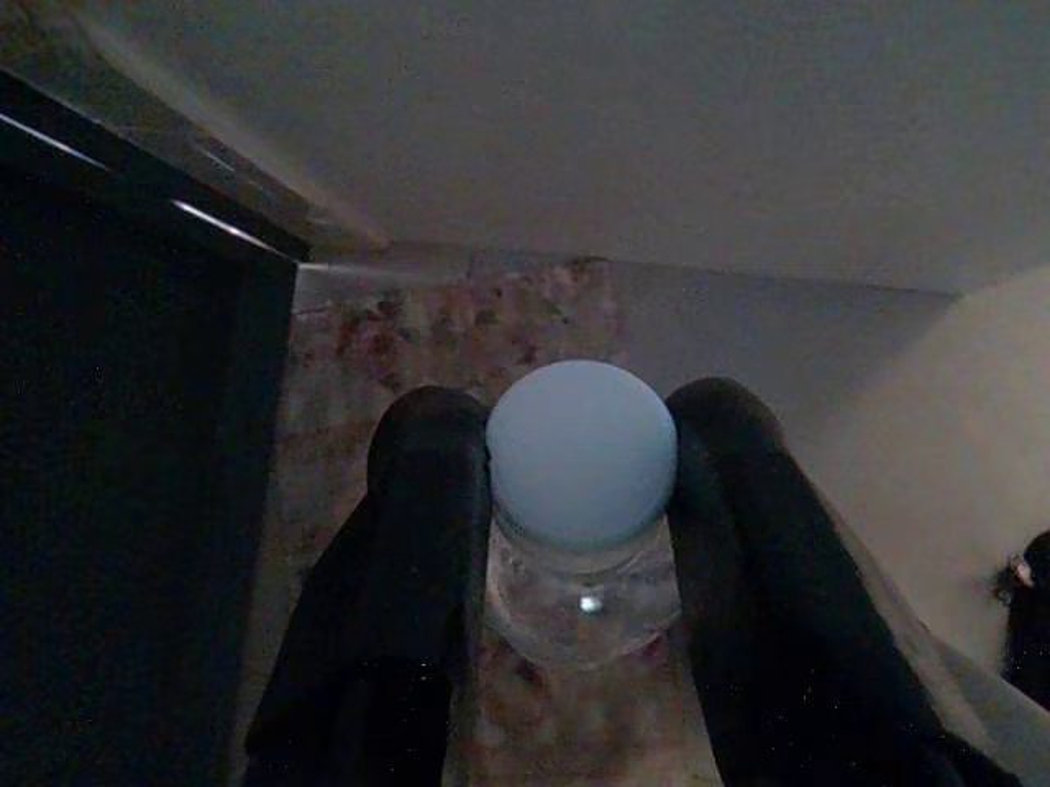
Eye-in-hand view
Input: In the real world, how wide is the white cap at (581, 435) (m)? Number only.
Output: 0.025
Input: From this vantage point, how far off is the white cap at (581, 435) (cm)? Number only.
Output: 8.8
